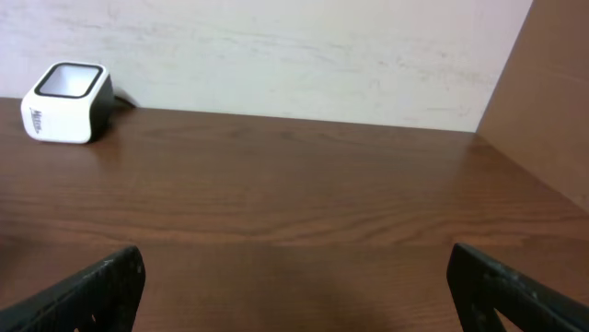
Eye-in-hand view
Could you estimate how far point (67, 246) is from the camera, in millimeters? Roughly 282 mm from the viewpoint.
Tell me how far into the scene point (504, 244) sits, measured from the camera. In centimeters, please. Looks like 36.2 cm.
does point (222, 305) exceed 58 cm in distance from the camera no
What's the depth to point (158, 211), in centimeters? It's about 33.9 cm away.
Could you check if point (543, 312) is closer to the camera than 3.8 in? yes
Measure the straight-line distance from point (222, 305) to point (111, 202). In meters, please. I'd say 0.190 m.
